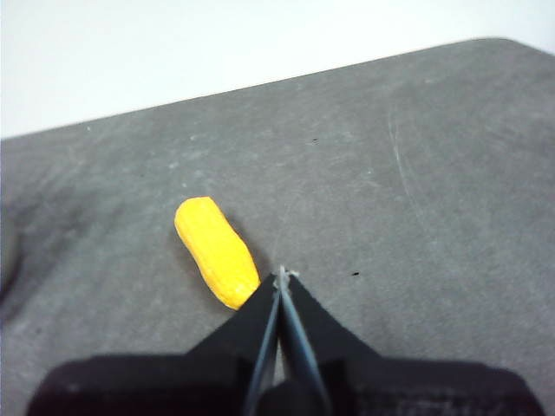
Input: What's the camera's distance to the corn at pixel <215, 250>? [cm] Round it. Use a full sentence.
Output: From the lens, the corn at pixel <215, 250> is about 29 centimeters away.
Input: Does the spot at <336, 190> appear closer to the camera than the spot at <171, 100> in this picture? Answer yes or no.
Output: Yes
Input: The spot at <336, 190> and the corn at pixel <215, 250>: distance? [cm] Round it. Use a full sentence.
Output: The Euclidean distance from the spot at <336, 190> to the corn at pixel <215, 250> measures 15 centimeters.
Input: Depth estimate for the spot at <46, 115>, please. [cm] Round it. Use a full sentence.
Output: The z-distance from the camera to the spot at <46, 115> is 74 centimeters.
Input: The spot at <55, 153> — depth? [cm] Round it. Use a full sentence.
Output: The camera is separated from the spot at <55, 153> by 63 centimeters.
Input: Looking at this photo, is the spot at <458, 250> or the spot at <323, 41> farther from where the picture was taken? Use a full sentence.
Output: As for the spot at <458, 250> and the spot at <323, 41>, the farther away is the spot at <323, 41>.
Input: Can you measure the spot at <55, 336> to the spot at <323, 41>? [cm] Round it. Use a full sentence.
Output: Measured in 3D, the distance from the spot at <55, 336> to the spot at <323, 41> is 61 centimeters.
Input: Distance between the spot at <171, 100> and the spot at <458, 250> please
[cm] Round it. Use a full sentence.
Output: The real-world distance between the spot at <171, 100> and the spot at <458, 250> is approximately 61 centimeters.
